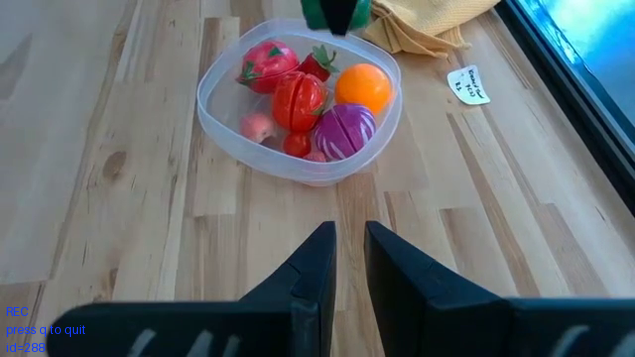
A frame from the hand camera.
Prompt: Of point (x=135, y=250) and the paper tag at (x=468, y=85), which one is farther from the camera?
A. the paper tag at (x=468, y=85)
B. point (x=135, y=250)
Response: A

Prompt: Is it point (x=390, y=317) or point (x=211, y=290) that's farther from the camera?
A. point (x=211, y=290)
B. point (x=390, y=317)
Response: A

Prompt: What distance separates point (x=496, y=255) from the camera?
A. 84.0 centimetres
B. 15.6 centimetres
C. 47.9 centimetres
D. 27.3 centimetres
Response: D

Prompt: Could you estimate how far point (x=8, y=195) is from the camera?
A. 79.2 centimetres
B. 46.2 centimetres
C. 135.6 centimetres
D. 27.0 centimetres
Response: D

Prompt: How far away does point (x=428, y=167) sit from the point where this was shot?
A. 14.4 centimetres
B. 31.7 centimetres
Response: B

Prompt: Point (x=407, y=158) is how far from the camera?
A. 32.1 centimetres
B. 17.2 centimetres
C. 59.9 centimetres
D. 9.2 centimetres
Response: A

